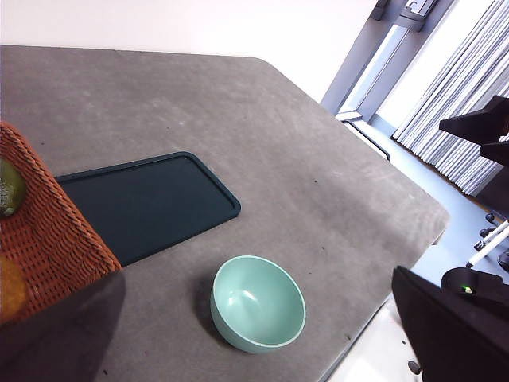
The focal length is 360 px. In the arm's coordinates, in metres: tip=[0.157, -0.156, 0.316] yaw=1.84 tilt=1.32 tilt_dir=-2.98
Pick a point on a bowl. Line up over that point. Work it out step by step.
Bowl: pixel (257, 302)
Spot straight below the gripper: below the image
Gap right in the image: about 0.106 m
Gap up in the image: about 0.221 m
Image right, in the arm's axes = (cos(yaw), sin(yaw)) = (cos(1.84), sin(1.84)) = (-0.266, 0.964)
Image up, in the arm's axes = (-sin(yaw), cos(yaw)) = (-0.964, -0.266)
Move = gap right * image right + gap up * image up = 0.106 * (-0.266, 0.964) + 0.221 * (-0.964, -0.266) = (-0.241, 0.043) m
Target = tip + move = (0.157, -0.156) + (-0.241, 0.043) = (-0.084, -0.113) m
Length of the move = sqrt((-0.241)^2 + 0.043^2) = 0.245 m
Already lined up (within 0.02 m)? 0.245 >= 0.02, so no
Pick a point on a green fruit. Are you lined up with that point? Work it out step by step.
Green fruit: pixel (13, 187)
Spot straight below the gripper: below the image
Gap right in the image: about -0.204 m
Gap up in the image: about 0.243 m
Image right, in the arm's axes = (cos(yaw), sin(yaw)) = (cos(1.84), sin(1.84)) = (-0.266, 0.964)
Image up, in the arm's axes = (-sin(yaw), cos(yaw)) = (-0.964, -0.266)
Move = gap right * image right + gap up * image up = -0.204 * (-0.266, 0.964) + 0.243 * (-0.964, -0.266) = (-0.180, -0.261) m
Target = tip + move = (0.157, -0.156) + (-0.180, -0.261) = (-0.023, -0.417) m
Length of the move = sqrt((-0.180)^2 + (-0.261)^2) = 0.317 m
Lined up (within 0.02 m)? 0.317 >= 0.02, so no
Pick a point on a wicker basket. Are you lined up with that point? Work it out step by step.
Wicker basket: pixel (60, 255)
Spot straight below the gripper: below the image
Gap right in the image: about -0.134 m
Gap up in the image: about 0.200 m
Image right, in the arm's axes = (cos(yaw), sin(yaw)) = (cos(1.84), sin(1.84)) = (-0.266, 0.964)
Image up, in the arm's axes = (-sin(yaw), cos(yaw)) = (-0.964, -0.266)
Move = gap right * image right + gap up * image up = -0.134 * (-0.266, 0.964) + 0.200 * (-0.964, -0.266) = (-0.157, -0.182) m
Target = tip + move = (0.157, -0.156) + (-0.157, -0.182) = (0.000, -0.338) m
Length of the move = sqrt((-0.157)^2 + (-0.182)^2) = 0.240 m
Lined up (within 0.02 m)? 0.240 >= 0.02, so no
